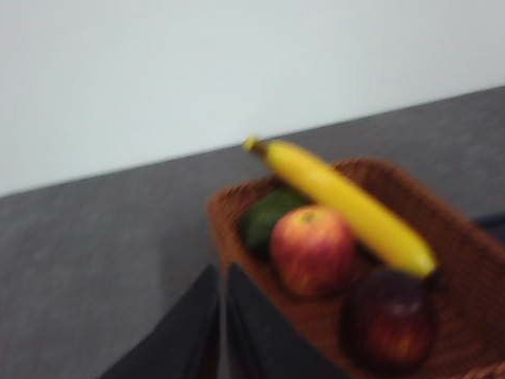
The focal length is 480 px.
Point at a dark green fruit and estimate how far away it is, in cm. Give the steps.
Position in the image: (265, 215)
Edge pixels: (246, 247), (291, 189)
Span in the image = √((291 - 246)² + (247 - 189)²) = 73 px
Actual span ≈ 7.3 cm
Distance from the camera = focal length × actual span / span in the image = 480 × 7.3 / 73 = 48.0 cm
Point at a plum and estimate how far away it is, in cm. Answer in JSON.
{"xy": [392, 320], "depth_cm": 29.2}
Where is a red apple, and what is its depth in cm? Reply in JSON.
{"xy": [313, 250], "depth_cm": 36.5}
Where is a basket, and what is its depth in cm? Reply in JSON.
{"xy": [501, 299], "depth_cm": 32.5}
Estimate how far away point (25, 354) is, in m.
0.41
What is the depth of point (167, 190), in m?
0.67
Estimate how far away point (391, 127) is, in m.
0.74
